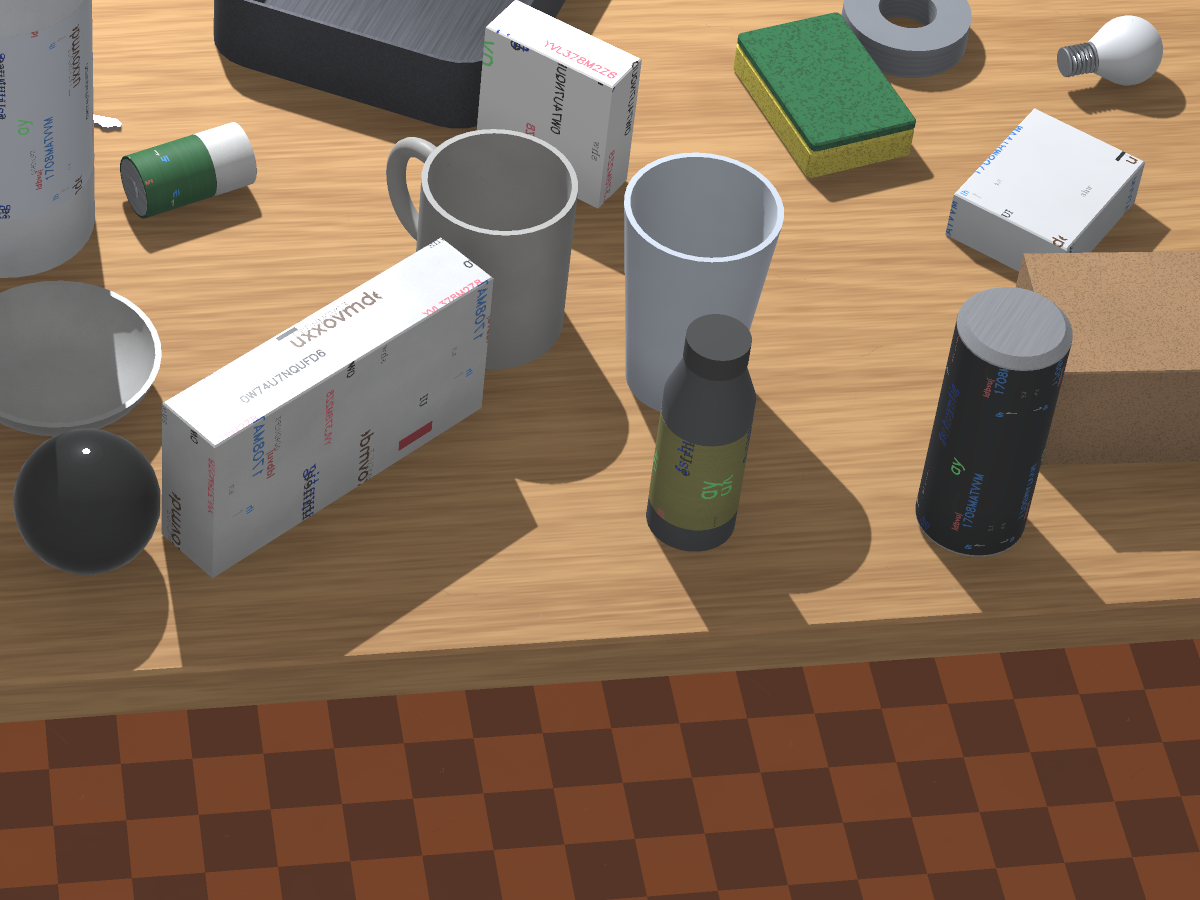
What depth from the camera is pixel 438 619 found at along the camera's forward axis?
1.69 metres

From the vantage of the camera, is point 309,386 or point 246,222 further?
point 246,222

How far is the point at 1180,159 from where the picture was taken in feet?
6.42

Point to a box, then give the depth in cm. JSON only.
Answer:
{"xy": [324, 406], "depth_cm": 167.7}

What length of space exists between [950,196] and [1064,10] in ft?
0.58

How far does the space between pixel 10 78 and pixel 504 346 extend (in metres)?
0.27

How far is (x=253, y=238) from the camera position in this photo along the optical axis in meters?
1.85

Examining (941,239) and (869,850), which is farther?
(869,850)

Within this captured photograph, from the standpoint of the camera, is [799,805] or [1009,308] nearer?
[1009,308]

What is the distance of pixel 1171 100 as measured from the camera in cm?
199.1

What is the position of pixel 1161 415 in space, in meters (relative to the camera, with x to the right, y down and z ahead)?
(0.271, -0.017, 1.774)

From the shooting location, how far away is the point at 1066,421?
1.77 metres

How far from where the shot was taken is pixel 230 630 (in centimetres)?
167.4

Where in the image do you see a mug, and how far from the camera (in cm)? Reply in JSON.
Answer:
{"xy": [498, 199], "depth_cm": 182.0}

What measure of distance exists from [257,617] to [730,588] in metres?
0.22

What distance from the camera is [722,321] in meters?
1.67

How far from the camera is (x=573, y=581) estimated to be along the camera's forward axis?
1713mm

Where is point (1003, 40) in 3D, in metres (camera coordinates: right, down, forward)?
(0.221, -0.224, 2.013)

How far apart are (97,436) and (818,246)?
0.42 m
